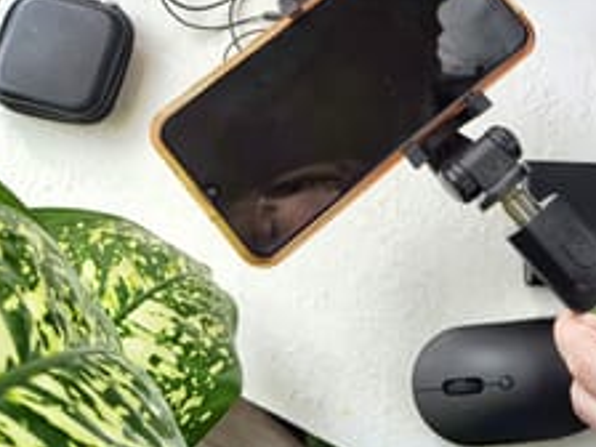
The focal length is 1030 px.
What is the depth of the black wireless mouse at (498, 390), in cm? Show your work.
Endpoints: (411, 381), (570, 381)
Actual span ≈ 9.3 cm
Apparent span = 570 - 411 = 159 px
Depth = focal length * actual span / apparent span = 1030 * 9.3 / 159 = 60.2 cm
